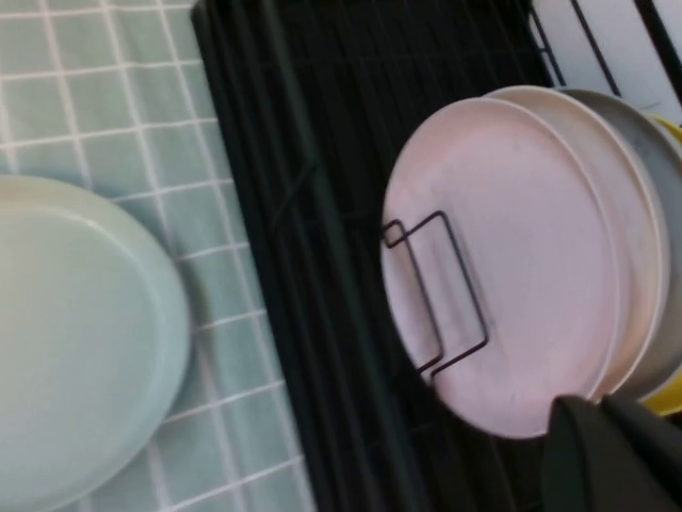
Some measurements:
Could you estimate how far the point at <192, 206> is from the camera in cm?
Around 43.6 centimeters.
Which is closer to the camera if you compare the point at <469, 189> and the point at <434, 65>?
That would be the point at <469, 189>.
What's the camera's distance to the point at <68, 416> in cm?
Roughly 36.3 centimeters.
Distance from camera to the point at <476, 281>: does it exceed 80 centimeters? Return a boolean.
False
